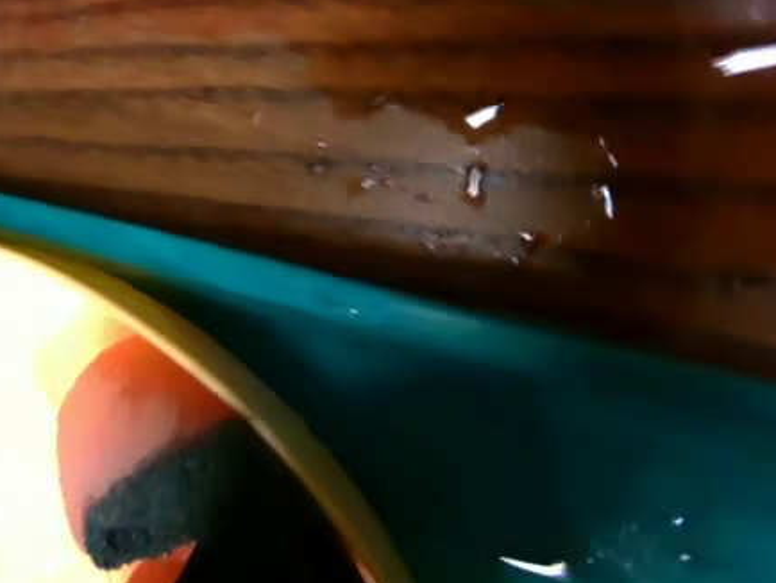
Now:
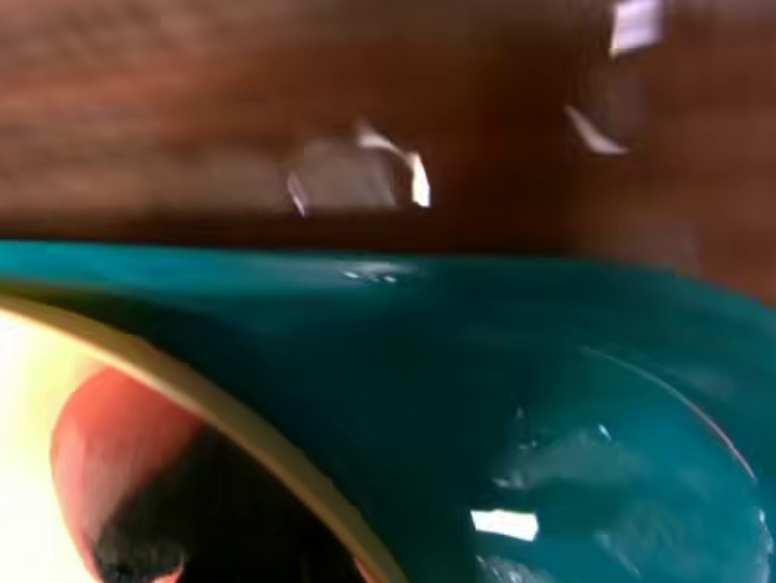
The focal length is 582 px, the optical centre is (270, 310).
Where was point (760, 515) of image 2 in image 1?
out of view
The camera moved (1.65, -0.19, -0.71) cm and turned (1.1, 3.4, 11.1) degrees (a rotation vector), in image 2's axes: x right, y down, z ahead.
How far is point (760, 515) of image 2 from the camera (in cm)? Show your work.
In image 1: out of view, so can't triangulate
Depth by eye ≈ 7.5 cm
